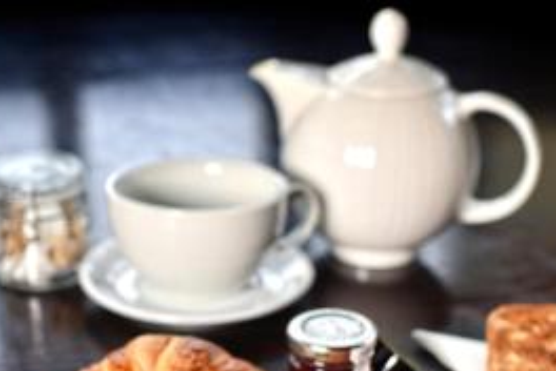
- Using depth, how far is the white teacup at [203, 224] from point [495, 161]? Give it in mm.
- 385 millimeters.
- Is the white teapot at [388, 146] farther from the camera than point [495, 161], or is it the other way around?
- Point [495, 161].
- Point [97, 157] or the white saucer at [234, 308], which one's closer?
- The white saucer at [234, 308].
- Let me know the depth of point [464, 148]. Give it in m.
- 1.205 meters.
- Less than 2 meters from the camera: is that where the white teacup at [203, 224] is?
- Yes.
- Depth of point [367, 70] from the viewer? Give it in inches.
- 46.7 inches.
